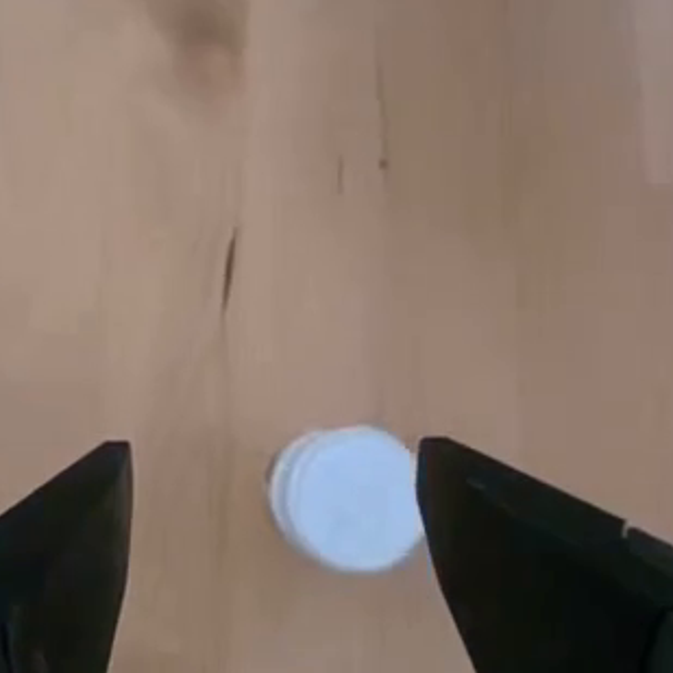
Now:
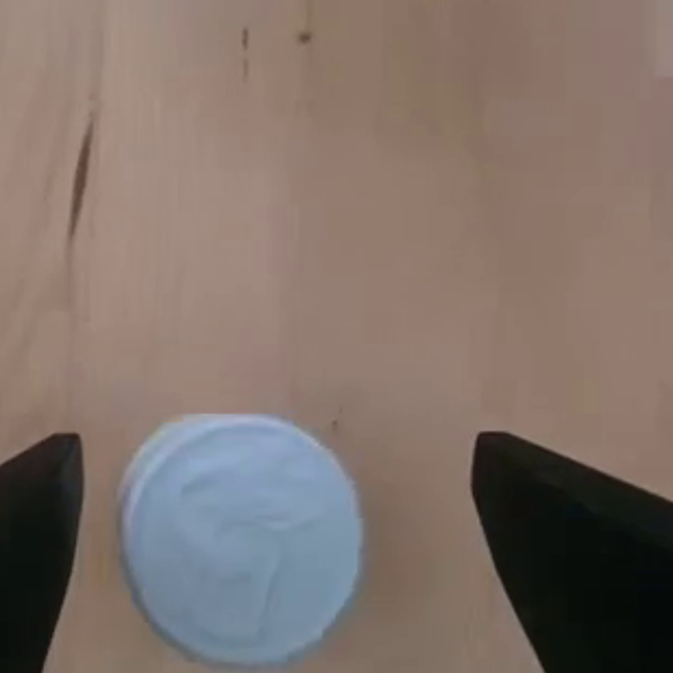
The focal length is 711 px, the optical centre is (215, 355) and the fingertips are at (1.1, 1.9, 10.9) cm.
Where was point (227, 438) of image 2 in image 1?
[350, 438]
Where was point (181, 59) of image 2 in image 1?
[296, 183]
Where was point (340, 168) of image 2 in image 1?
[411, 256]
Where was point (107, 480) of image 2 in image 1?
[259, 471]
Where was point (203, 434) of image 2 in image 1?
[327, 438]
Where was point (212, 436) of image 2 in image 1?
[333, 439]
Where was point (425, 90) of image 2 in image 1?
[473, 198]
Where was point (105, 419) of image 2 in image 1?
[253, 430]
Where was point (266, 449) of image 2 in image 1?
[372, 444]
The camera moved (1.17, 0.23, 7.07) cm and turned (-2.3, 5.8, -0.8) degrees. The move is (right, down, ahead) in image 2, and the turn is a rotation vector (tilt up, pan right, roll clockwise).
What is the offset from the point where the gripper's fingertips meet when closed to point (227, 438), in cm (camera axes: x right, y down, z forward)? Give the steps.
Same point in image 1: (350, 438)
Lens distortion: small
Corrected for the turn = (350, 438) rotated by (2.3, -5.8, 0.8) degrees = (275, 410)
Shift in x = 275 - 227 = 48 px
Pixels from centre = 275 - 215 = 60 px
Depth = (focal length * move right - pixels from centre * move ahead) / shift = (711 * 1.17 - 60 * 7.07) / 48 = (831.87 - 424.2) / 48 = 407.67 / 48 = 8.5 cm
Right of the camera = (x - centre x) * depth / focal length = (227 - 215) * 8.5 / 711 = 0.1 cm
Down from the camera = (y - centre y) * depth / focal length = (438 - 355) * 8.5 / 711 = 1.0 cm
From the fingertips = (right, down, depth) - fingertips = (0.1, 1.0, 8.5) - (1.1, 1.9, 10.9) = (-1.0, -0.9, -2.4) cm
Would closing now pinch that exact spot? maybe
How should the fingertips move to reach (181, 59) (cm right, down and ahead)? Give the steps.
Same point in image 1: (296, 183)
Lens distortion: small
Corrected for the turn = (296, 183) rotated by (2.3, -5.8, 0.8) degrees = (227, 154)
Shift in y = 154 - 59 = 95 px
Pixels from centre = 154 - 355 = -201 px
Depth = (focal length * move down - pixels from centre * move ahead) / shift = (711 * 0.23 - (-201) * 7.07) / 95 = (163.53 - (-1421.07)) / 95 = 1584.6 / 95 = 16.7 cm
Right of the camera = (x - centre x) * depth / focal length = (181 - 215) * 16.7 / 711 = -0.8 cm
Down from the camera = (y - centre y) * depth / focal length = (59 - 355) * 16.7 / 711 = -7.0 cm
From the fingertips = (right, down, depth) - fingertips = (-0.8, -7.0, 16.7) - (1.1, 1.9, 10.9) = (-1.9, -8.9, 5.8) cm
Would closing now pinch that exact spot? no
